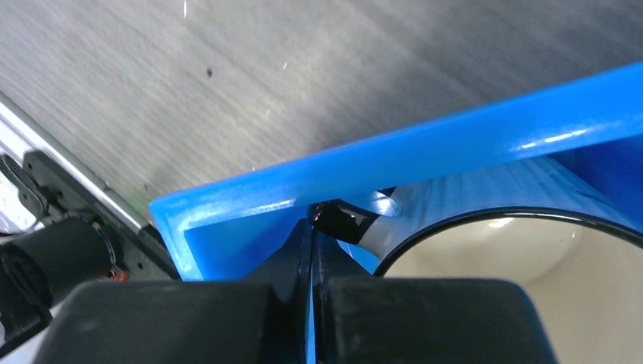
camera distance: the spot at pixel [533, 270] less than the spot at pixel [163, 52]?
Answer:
Yes
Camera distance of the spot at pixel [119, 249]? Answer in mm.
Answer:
288 mm
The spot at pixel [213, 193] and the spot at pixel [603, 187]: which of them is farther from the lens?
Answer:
The spot at pixel [603, 187]
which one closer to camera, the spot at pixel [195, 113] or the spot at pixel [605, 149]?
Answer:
The spot at pixel [605, 149]
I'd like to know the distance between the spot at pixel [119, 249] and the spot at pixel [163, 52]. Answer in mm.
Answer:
177 mm
